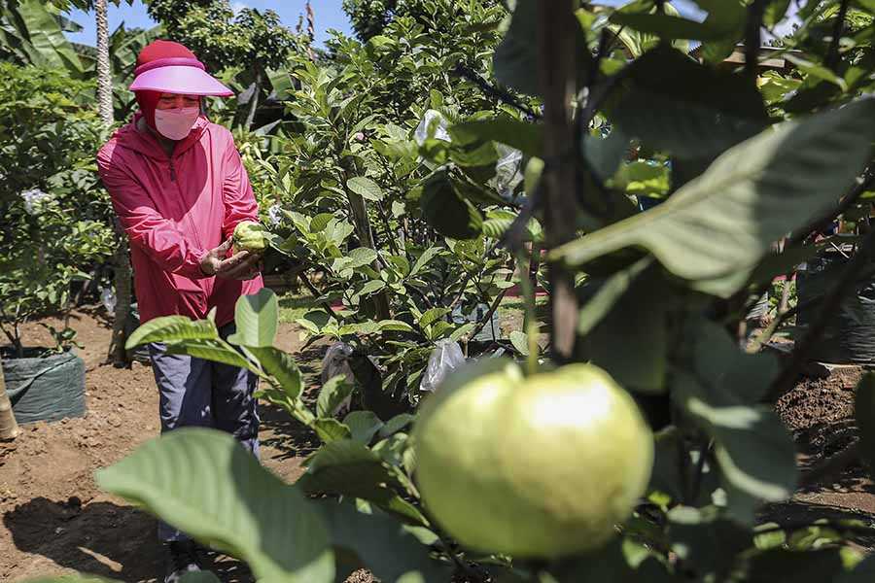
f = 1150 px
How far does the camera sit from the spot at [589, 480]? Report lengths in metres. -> Its depth is about 1.276 m.
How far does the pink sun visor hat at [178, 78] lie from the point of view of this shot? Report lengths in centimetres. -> The depth is 280.8 cm.
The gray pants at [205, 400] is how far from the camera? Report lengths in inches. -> 119.0 in.
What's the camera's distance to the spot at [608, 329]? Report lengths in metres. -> Close to 1.349 m.
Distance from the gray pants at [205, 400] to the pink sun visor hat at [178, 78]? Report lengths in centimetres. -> Roughly 83.9 cm.
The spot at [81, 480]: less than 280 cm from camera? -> nope
